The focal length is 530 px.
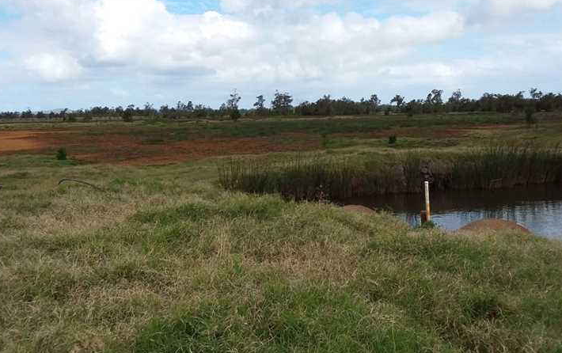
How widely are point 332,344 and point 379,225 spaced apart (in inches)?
154

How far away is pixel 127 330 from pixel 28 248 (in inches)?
95.1

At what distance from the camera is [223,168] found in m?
16.1

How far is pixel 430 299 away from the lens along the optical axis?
13.8ft

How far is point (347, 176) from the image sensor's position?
17.1 meters

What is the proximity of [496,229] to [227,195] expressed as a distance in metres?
4.70

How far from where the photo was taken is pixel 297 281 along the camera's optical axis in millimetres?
4266

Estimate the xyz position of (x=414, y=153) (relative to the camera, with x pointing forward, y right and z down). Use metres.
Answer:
(19.17, 4.82, -0.85)

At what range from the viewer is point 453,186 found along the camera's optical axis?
1857 centimetres

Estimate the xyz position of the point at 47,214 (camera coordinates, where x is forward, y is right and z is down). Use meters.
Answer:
(7.90, -3.46, 0.56)

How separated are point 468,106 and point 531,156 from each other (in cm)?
5462

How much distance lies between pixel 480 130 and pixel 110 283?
32.7 metres

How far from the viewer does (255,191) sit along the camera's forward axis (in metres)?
14.8

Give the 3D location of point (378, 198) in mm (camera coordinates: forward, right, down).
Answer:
(17380, 3196, 709)

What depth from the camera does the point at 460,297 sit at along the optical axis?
4206 mm

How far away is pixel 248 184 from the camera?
14868mm

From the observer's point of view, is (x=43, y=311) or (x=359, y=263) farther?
(x=359, y=263)

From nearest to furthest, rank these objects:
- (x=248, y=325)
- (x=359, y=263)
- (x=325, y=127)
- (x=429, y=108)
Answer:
1. (x=248, y=325)
2. (x=359, y=263)
3. (x=325, y=127)
4. (x=429, y=108)

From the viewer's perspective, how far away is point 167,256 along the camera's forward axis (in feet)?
17.0

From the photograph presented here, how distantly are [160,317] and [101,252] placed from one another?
1.79m

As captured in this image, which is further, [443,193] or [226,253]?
[443,193]

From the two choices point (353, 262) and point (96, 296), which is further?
point (353, 262)

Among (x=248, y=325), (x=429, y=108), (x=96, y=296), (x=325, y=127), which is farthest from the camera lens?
(x=429, y=108)
